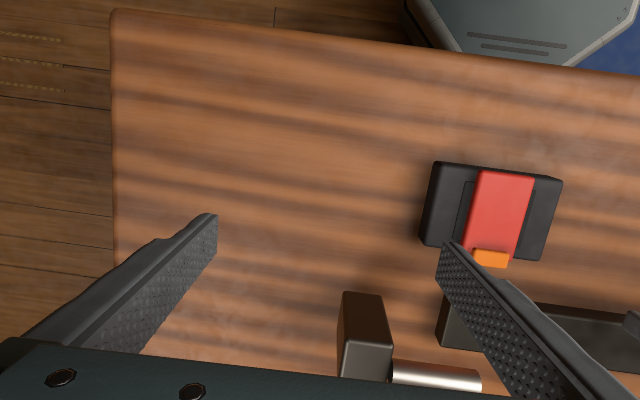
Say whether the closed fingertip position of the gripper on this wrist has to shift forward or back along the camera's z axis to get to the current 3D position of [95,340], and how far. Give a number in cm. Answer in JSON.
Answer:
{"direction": "back", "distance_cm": 11.2}

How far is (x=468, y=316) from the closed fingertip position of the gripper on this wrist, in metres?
0.08

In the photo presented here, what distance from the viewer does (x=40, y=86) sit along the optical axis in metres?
1.21

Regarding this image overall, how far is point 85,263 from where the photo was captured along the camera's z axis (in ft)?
4.51

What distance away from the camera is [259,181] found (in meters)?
0.44

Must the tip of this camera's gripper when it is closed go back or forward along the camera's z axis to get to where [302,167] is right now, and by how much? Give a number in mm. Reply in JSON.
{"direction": "forward", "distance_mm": 230}

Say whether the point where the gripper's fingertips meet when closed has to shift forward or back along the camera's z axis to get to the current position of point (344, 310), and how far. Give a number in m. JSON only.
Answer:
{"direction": "forward", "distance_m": 0.190}

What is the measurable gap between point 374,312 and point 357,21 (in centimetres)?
100.4

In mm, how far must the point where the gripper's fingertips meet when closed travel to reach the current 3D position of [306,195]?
242

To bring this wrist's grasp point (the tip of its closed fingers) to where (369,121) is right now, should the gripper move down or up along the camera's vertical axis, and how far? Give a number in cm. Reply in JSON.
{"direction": "up", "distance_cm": 12.0}

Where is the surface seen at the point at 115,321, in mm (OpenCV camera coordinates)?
(-60, 35, 103)

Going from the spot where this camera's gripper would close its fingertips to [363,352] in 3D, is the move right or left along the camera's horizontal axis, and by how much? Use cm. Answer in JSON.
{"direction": "right", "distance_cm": 3.8}

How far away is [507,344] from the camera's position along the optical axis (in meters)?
0.13

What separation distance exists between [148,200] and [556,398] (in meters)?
0.46

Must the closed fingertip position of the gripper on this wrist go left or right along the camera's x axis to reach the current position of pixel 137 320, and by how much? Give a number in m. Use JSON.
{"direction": "left", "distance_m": 0.065}

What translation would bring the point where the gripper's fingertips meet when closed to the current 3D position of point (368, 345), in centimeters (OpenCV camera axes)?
(4.2, 11.4, 13.9)

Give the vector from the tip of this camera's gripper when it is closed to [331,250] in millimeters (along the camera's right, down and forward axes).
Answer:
(10, 38, 255)

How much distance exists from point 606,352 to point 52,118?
159.3 cm

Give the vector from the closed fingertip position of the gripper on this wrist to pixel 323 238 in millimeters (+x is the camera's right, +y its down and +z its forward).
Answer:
(0, 22, 251)

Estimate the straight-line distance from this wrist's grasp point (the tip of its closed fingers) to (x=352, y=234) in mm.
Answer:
252
